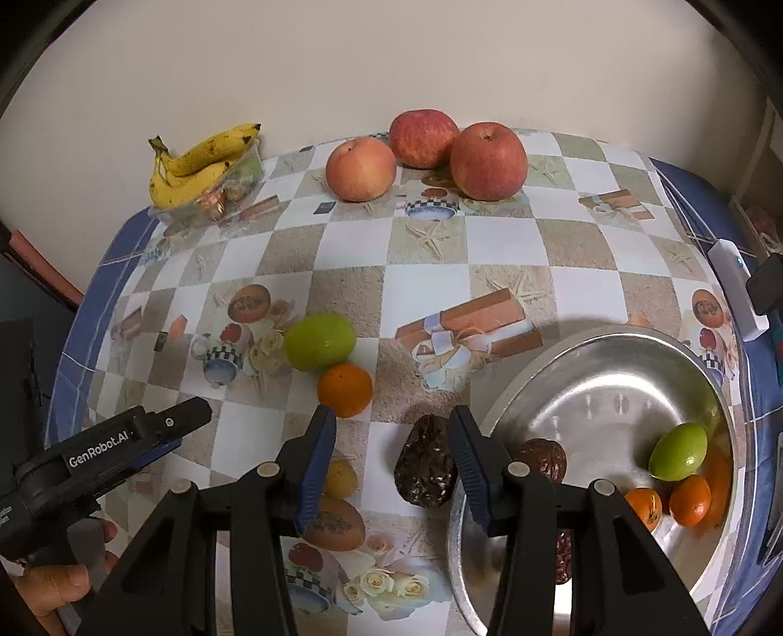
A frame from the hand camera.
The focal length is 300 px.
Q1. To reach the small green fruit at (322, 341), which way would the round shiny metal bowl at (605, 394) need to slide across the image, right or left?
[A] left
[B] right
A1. [A] left

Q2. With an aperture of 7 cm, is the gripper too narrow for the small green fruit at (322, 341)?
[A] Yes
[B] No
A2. [B] No

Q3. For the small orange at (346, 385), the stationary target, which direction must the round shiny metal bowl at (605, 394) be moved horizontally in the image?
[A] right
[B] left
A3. [B] left

